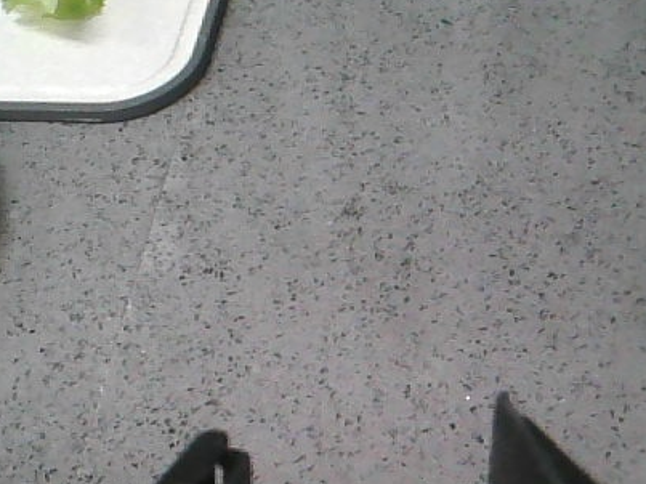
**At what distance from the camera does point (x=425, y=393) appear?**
27.7 cm

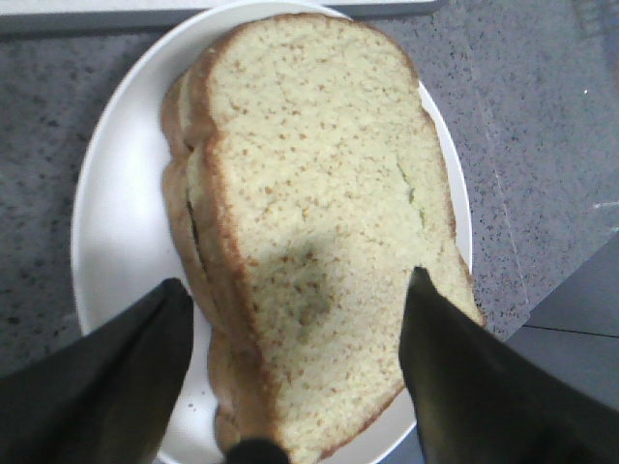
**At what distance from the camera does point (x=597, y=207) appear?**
38.2 cm

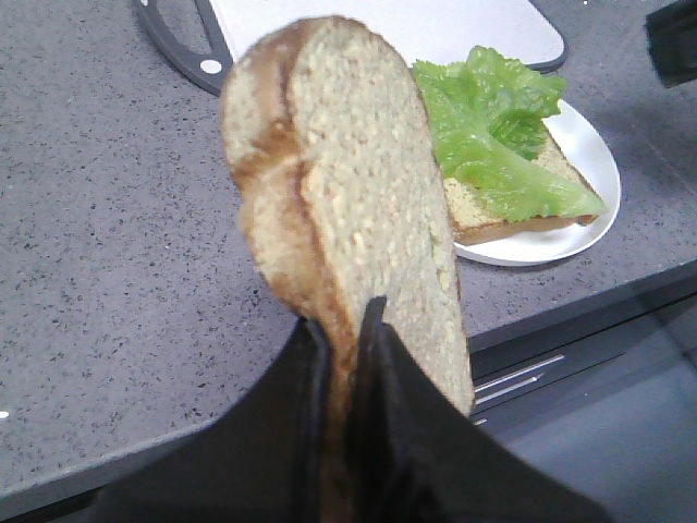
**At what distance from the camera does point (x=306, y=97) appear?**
11.2 cm

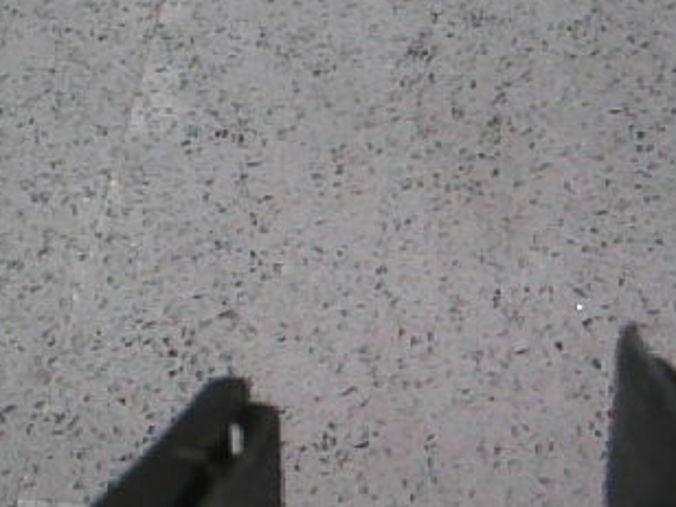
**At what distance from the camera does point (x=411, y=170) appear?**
30.2 cm

